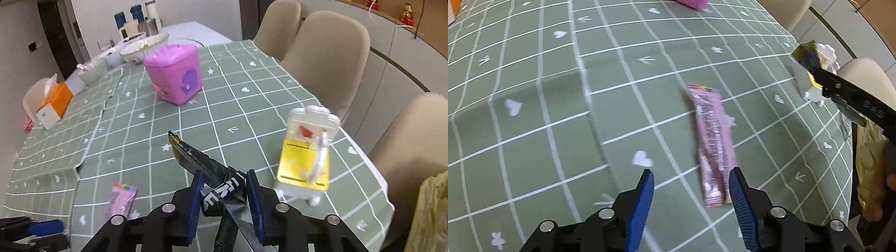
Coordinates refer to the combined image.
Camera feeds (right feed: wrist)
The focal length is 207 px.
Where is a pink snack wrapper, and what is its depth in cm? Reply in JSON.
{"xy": [712, 139], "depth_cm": 17.9}
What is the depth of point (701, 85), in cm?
21.6
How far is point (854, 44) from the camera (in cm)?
69.9
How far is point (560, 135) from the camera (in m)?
0.140
